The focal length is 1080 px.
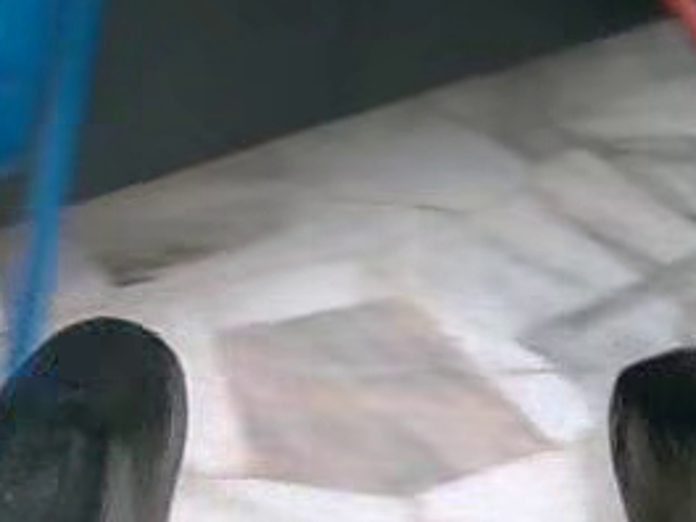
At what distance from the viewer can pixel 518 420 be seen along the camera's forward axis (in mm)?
1078

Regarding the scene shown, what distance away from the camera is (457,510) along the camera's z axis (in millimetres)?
989

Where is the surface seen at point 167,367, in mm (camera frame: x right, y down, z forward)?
(-17, 10, 99)

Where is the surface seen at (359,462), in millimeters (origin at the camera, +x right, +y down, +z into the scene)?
(12, 195, 1020)

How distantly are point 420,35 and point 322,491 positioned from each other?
443 mm

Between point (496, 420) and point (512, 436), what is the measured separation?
0.024 metres

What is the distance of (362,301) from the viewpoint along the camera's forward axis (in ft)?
3.911

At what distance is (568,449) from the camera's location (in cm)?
105.4

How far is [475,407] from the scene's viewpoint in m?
1.086

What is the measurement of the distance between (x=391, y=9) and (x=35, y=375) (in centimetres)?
94.2

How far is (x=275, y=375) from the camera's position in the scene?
1.097m

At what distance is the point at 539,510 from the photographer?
0.997 metres

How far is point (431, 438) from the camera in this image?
1050mm

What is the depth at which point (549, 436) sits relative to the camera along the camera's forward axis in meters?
1.066

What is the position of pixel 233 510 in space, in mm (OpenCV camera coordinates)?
(-105, 229, 967)
